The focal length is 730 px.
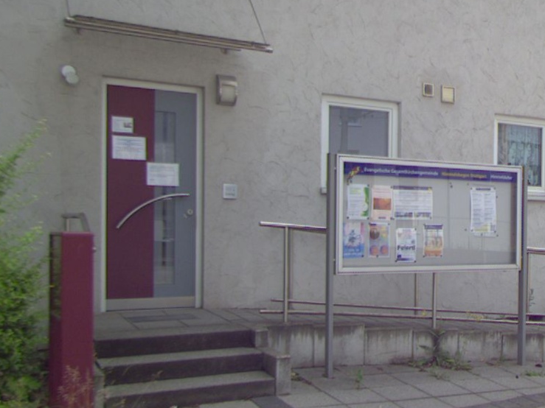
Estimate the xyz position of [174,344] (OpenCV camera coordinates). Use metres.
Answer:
(-0.75, 1.07, 6.04)

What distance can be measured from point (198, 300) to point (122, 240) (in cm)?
92

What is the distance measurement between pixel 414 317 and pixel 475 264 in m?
1.43

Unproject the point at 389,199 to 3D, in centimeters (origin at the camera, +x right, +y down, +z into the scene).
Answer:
(105, -4, 652)

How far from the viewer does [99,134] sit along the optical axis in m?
7.29

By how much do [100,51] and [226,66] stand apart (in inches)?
45.7

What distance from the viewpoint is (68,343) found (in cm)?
443

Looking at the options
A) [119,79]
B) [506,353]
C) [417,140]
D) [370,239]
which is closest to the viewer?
[370,239]

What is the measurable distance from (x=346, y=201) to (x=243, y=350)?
1.50m

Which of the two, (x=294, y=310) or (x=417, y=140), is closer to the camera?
(x=294, y=310)

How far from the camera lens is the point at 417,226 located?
6602 millimetres

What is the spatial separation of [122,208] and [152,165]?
494 millimetres

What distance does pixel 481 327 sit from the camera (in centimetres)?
713

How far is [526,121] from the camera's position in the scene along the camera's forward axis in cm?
914

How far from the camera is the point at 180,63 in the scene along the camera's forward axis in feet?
24.7

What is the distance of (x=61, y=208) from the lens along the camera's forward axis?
7.17 m

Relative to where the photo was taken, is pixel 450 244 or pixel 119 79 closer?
pixel 450 244

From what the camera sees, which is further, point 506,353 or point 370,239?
point 506,353

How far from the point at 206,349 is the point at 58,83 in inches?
109

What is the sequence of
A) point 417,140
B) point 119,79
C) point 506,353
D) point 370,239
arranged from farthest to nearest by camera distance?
1. point 417,140
2. point 119,79
3. point 506,353
4. point 370,239

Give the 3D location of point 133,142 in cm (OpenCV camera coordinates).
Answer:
(-128, -56, 750)

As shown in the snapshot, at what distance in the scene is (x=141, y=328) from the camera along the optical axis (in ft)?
20.9

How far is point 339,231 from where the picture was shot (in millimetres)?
6284
